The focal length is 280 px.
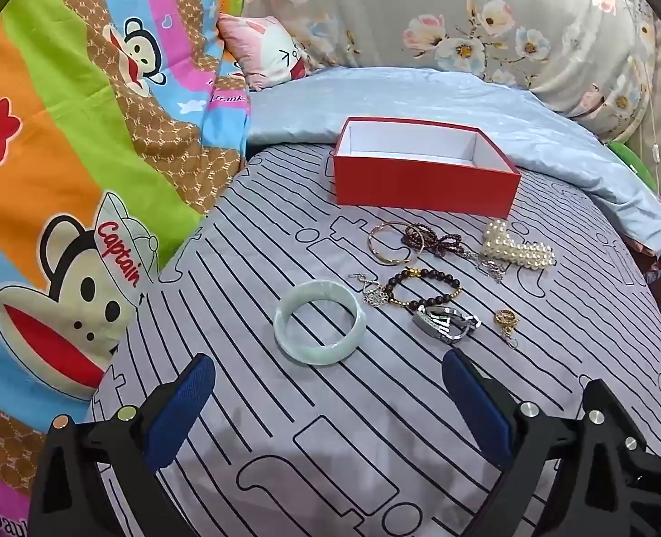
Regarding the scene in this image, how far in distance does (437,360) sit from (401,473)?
90 millimetres

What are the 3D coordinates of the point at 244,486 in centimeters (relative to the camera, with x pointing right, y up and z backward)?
(-5.5, -14.2, -13.5)

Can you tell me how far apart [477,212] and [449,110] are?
415 mm

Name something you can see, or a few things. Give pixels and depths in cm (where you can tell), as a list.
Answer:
- tangled dark red bead strand (439, 244)
- striped grey bedsheet (371, 430): 16.3 cm
- red box (426, 167): 28.4 cm
- pale green jade bangle (320, 322)
- light blue quilt (462, 99): 67.6 cm
- small silver chain (371, 292)

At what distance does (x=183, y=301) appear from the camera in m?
0.243

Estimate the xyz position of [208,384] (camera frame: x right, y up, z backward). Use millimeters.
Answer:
(-51, -48, -102)

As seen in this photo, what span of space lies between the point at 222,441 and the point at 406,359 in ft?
0.488

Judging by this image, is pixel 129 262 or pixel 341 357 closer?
pixel 341 357

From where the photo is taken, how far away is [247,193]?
0.370 meters

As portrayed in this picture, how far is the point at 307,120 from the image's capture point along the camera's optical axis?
49.1 cm

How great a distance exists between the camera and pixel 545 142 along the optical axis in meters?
0.460

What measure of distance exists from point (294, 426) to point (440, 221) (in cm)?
26.3

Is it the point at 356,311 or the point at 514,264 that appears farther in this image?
the point at 514,264

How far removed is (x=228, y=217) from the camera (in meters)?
0.332

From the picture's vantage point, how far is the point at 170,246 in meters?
0.329

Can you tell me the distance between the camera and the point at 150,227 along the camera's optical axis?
29.3 cm

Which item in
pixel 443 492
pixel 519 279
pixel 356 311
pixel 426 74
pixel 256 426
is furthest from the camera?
pixel 426 74

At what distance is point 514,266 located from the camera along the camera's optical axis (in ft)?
0.826
